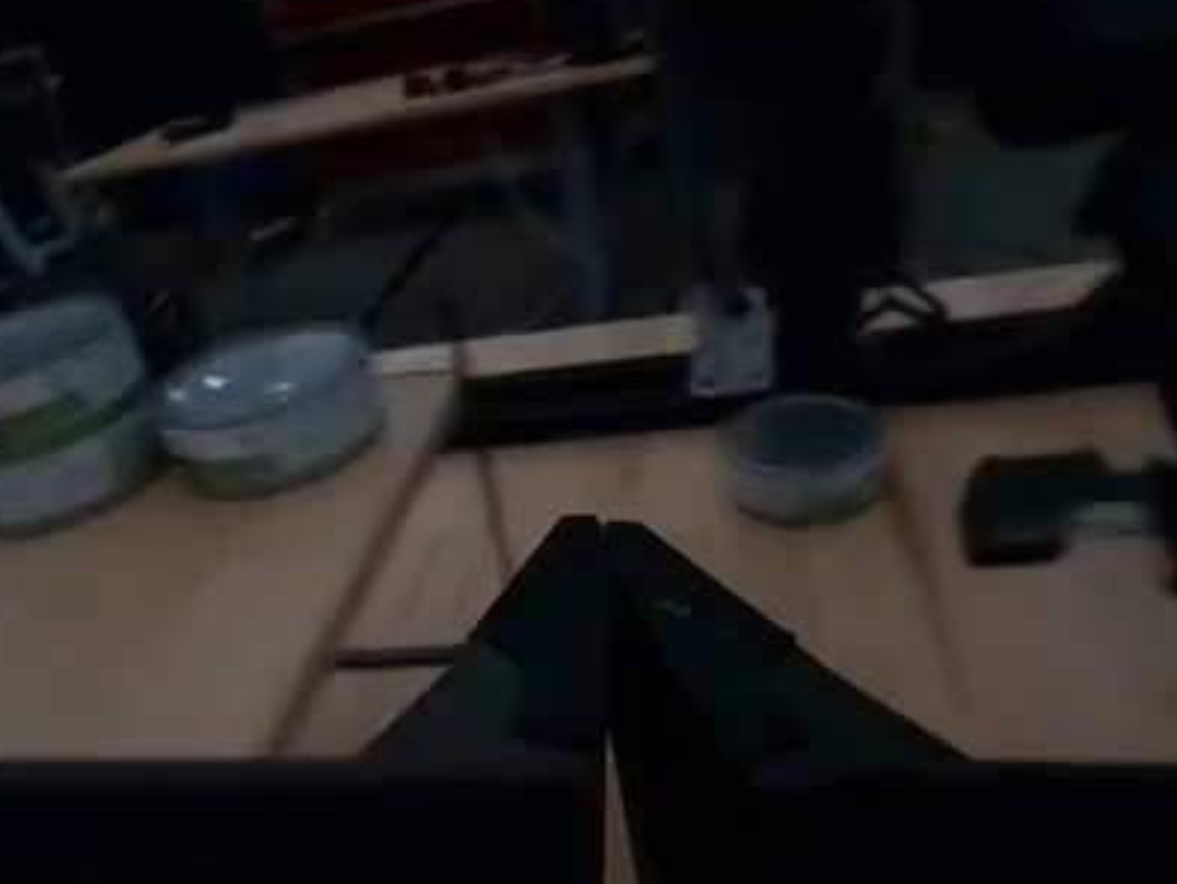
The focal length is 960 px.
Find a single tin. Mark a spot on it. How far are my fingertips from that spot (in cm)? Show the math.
Where the fingertips would meet: pixel (620, 571), depth ≈ 11.0 cm
Single tin: pixel (804, 455), depth ≈ 50.6 cm
Ahead = object depth − fingertip depth = 50.6 − 11.0 = 39.6 cm
Right of the fingertips ≈ 13.4 cm
Down from the fingertips ≈ 0.8 cm
Distance = √(ahead² + right² + down²) = √(39.6² + 13.4² + 0.8²) = 41.8 cm
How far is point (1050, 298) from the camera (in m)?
0.630
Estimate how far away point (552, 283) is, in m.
2.982
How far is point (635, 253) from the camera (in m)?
3.059
